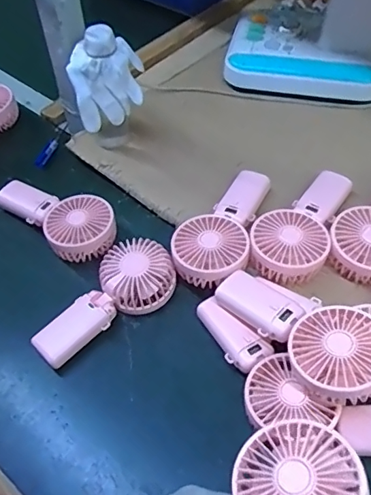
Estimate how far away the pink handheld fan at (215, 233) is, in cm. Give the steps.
Edge pixels: (174, 266), (270, 181)
True size ≈ 16.0 cm
Size in the image = √((270 − 174)² + (266 − 181)²) = 128 px
Focal length ≈ 490 px
Depth = focal length × true size / size in the image = 490 × 16.0 / 128 = 61.2 cm
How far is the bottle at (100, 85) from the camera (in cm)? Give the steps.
Edge pixels: (89, 26), (124, 143)
True size ≈ 16.6 cm
Size in the image = √((124 − 89)² + (143 − 26)²) = 122 px
Depth = focal length × true size / size in the image = 490 × 16.6 / 122 = 66.7 cm
